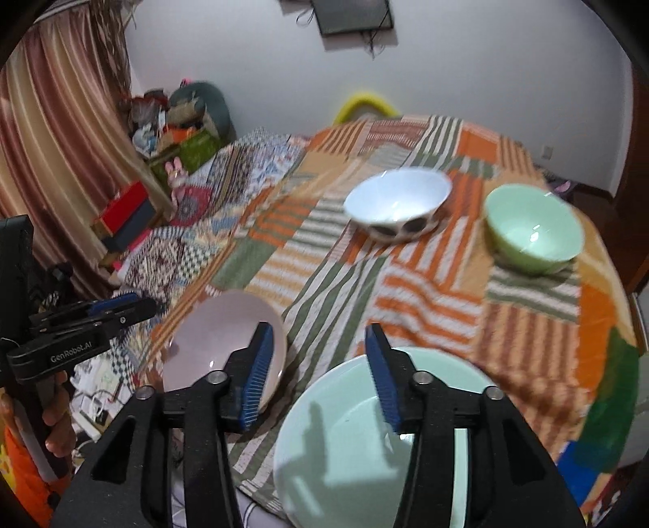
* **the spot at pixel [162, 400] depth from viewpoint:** 6.6 cm
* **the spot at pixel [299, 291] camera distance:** 31.1 cm
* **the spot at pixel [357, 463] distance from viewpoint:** 15.8 cm
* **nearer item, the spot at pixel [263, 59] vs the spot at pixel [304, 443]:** the spot at pixel [304, 443]
